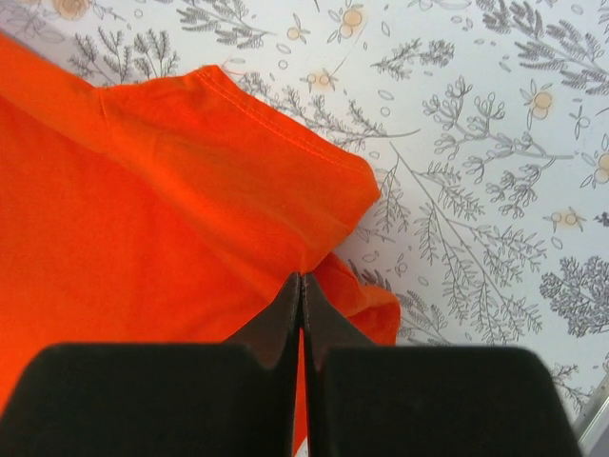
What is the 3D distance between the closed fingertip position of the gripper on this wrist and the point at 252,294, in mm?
79

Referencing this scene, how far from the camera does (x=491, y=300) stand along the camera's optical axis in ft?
0.812

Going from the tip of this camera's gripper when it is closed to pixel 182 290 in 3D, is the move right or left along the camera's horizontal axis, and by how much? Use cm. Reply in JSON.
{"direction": "left", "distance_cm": 7.4}

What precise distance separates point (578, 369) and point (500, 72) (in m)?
0.202

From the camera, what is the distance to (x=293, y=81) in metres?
0.261

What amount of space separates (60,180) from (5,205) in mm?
39

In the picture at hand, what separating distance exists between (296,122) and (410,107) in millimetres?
78

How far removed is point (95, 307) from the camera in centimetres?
23.6

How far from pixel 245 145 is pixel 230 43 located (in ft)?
0.290

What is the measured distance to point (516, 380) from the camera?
32 millimetres

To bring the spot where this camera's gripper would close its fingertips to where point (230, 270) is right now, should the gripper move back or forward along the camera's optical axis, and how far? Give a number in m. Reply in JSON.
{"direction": "forward", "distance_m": 0.069}

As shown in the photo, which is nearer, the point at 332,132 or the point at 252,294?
the point at 252,294

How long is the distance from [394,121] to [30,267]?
10.11 inches

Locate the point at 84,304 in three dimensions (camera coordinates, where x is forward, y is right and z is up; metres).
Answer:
(0.236, -0.141, -0.046)

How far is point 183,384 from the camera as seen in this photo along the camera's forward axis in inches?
1.25

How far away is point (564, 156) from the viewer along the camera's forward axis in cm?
24.1

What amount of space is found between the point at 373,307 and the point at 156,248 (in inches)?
5.38

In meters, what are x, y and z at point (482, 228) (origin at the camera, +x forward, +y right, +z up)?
(0.248, 0.119, 0.003)

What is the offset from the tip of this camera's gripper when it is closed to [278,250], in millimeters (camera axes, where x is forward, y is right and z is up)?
(44, -12, 10)

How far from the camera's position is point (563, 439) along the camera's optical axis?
2.9 cm

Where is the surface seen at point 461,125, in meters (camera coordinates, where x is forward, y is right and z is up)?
(0.249, 0.105, 0.072)

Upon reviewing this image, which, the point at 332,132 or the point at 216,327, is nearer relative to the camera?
the point at 216,327

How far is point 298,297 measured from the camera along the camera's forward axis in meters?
0.116

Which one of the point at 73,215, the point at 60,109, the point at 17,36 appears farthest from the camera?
the point at 17,36

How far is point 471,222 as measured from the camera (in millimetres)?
249

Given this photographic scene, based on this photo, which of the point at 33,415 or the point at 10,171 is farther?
the point at 10,171

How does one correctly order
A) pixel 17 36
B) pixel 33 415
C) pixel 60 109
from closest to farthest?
pixel 33 415 < pixel 60 109 < pixel 17 36
